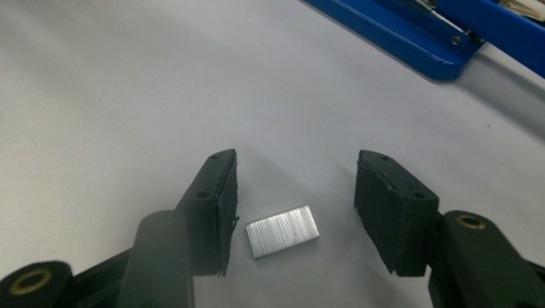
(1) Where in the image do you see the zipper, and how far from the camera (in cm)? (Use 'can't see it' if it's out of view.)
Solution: can't see it
